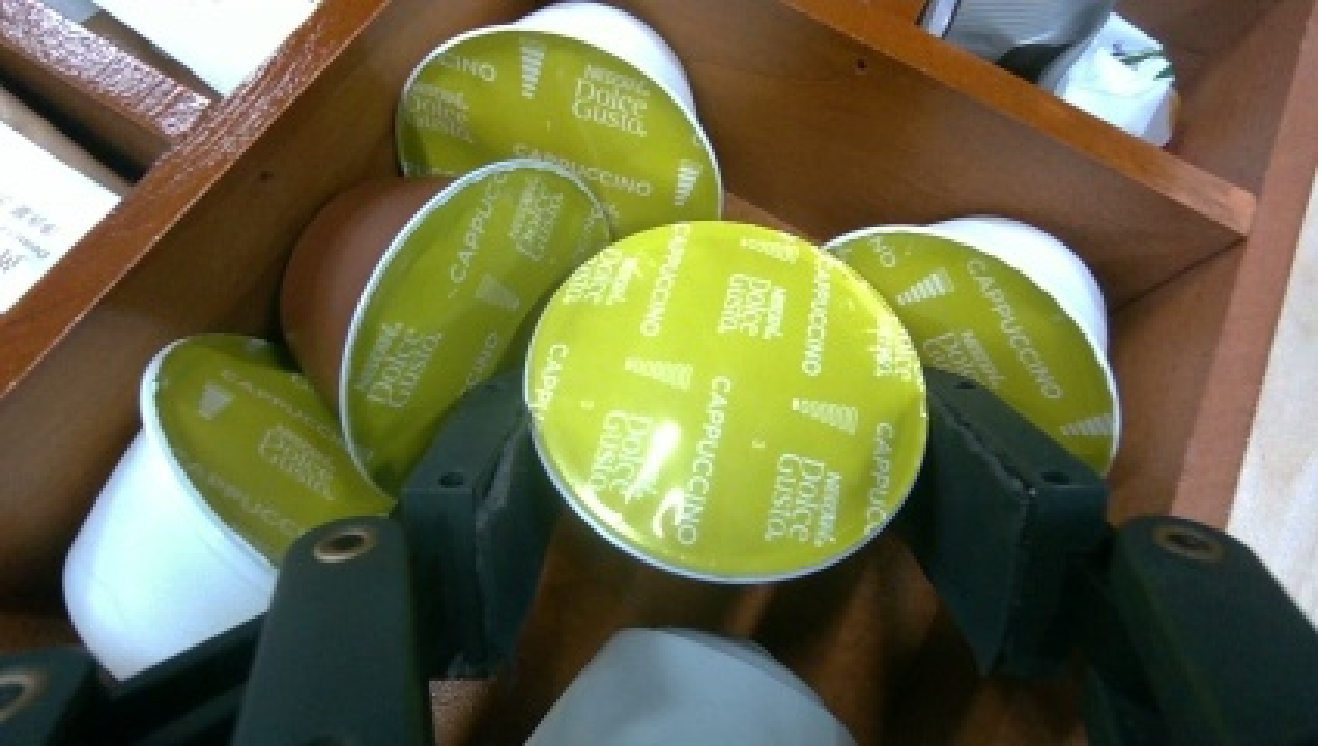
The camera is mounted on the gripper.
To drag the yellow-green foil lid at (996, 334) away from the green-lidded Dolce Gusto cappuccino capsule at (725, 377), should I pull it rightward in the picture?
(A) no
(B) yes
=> B
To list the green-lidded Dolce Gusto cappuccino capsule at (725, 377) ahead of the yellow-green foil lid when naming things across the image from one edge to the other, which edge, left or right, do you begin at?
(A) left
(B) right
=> A
